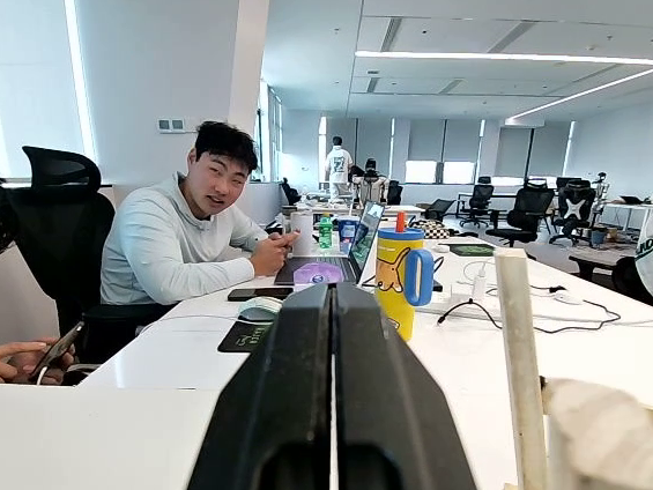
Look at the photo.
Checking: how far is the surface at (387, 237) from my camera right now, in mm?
614 mm
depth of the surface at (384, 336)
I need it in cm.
6.7 cm
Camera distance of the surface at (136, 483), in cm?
32.5 cm
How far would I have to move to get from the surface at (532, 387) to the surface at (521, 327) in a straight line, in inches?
1.0 in
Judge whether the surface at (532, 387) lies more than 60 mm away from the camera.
Yes
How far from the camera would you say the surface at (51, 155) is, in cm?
117.0 cm
